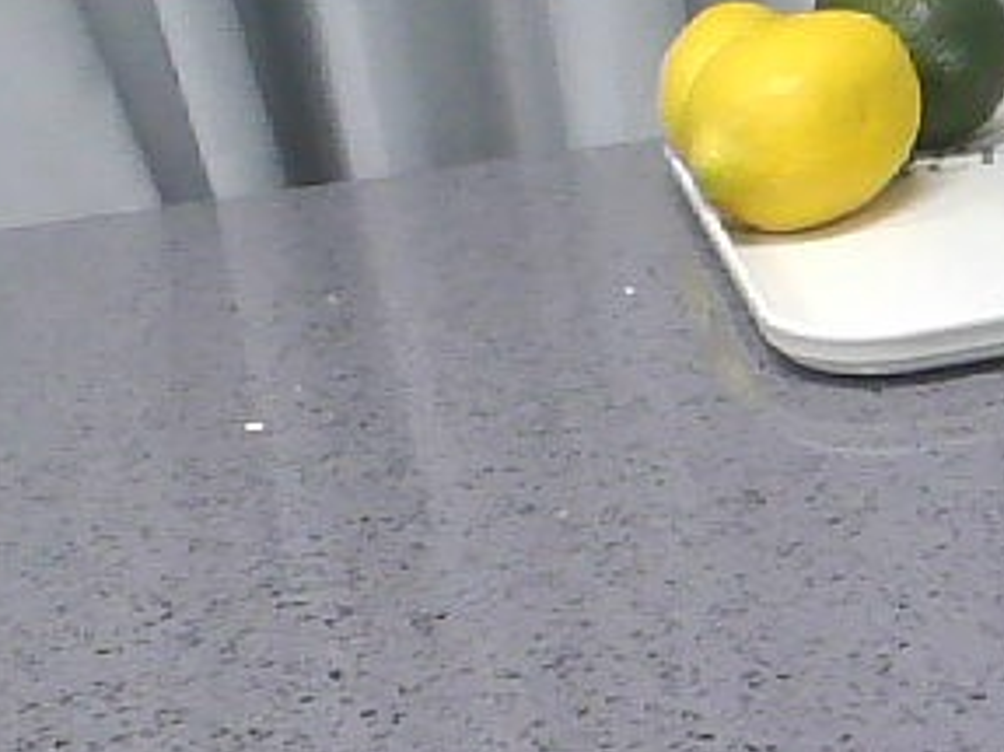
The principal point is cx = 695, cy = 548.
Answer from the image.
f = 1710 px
**Question:** The camera defines the axes x right, y down, z forward. What's the position of the lemon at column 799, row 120 relative to it in m?
**Answer:** (0.030, -0.125, 0.503)

